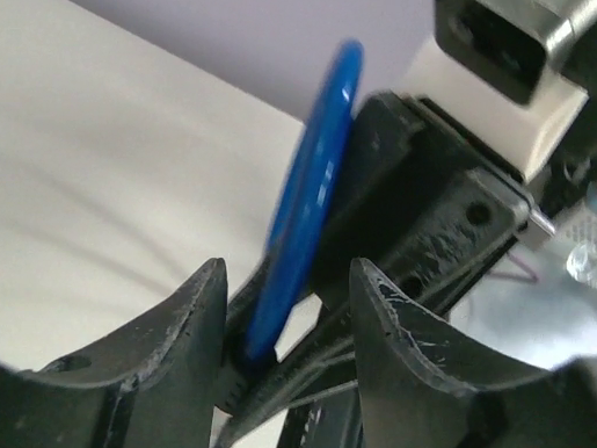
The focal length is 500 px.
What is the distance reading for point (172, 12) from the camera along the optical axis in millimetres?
785

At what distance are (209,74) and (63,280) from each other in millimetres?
422

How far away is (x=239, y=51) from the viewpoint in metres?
0.803

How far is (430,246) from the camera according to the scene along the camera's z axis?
166 mm

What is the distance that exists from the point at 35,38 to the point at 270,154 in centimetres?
37.1

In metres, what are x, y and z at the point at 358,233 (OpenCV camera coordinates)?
(0.023, 0.004, 0.194)

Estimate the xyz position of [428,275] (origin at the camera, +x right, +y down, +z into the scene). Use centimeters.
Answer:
(4.3, 1.7, 16.7)

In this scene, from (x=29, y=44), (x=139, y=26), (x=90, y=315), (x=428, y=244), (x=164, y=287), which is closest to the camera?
(x=428, y=244)

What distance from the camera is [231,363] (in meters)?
0.173

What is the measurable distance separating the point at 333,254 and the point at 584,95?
103 millimetres

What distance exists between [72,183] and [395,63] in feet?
1.612

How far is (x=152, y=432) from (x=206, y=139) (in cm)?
65.6

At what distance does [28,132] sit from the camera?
0.591 m

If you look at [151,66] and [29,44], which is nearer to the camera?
[29,44]

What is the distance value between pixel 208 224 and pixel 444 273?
47.2 cm

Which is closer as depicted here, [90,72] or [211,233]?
[211,233]

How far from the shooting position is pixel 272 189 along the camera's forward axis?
685mm

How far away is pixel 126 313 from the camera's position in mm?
505

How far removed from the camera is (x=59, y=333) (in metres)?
0.469

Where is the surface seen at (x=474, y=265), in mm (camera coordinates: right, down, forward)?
(58, 13, 165)

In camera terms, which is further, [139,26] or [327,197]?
[139,26]

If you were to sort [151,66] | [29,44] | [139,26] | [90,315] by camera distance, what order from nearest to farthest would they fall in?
1. [90,315]
2. [29,44]
3. [151,66]
4. [139,26]

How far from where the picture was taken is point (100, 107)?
0.659 metres
